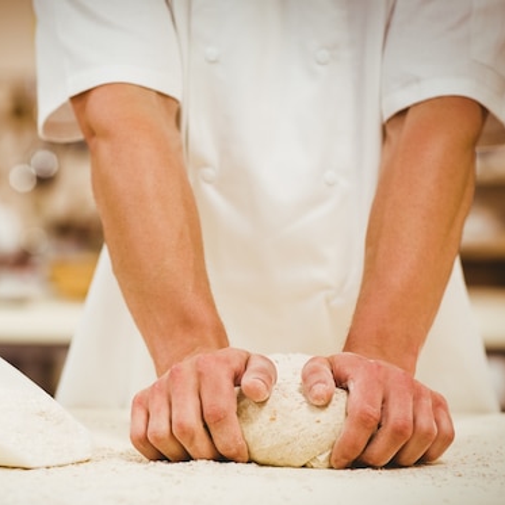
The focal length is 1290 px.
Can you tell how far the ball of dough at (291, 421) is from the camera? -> 97 cm.
